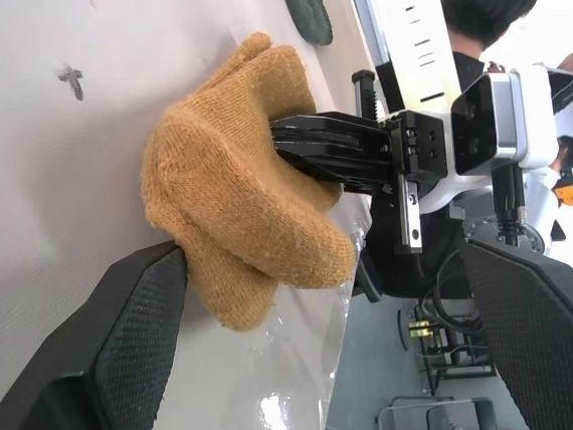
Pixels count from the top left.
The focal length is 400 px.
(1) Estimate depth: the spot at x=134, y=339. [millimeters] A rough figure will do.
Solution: about 67 mm
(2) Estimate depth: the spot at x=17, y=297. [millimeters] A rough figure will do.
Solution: about 81 mm
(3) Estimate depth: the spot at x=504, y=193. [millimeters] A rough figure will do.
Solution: about 181 mm
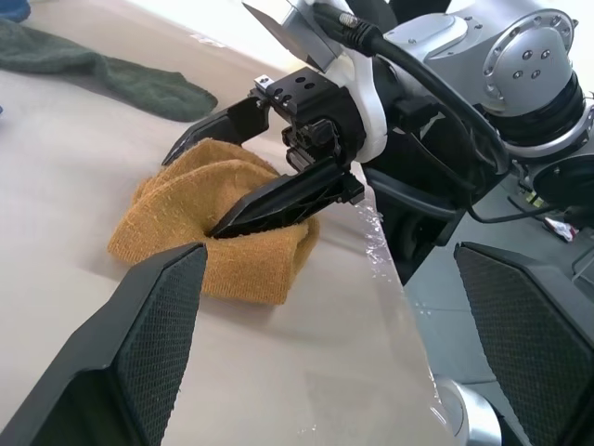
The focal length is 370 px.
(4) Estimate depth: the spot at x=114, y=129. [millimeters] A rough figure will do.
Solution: about 239 mm
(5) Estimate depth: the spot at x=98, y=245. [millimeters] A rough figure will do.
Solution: about 158 mm
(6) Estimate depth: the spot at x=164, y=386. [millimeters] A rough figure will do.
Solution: about 71 mm
